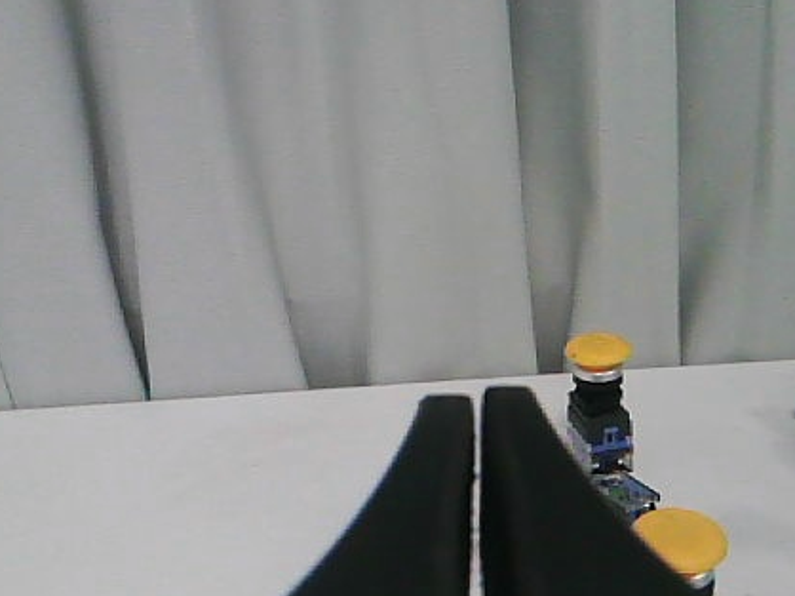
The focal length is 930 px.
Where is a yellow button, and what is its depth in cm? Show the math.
Pixel: (683, 537)
Edges: (658, 509), (716, 567)
Apparent size = √((716 − 658)² + (567 − 509)²) = 82 px
True size ≈ 3.3 cm
Depth = focal length × true size / apparent size = 930 × 3.3 / 82 = 37.4 cm
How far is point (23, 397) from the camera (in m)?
0.688
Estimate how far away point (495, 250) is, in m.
0.657
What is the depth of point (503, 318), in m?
0.679
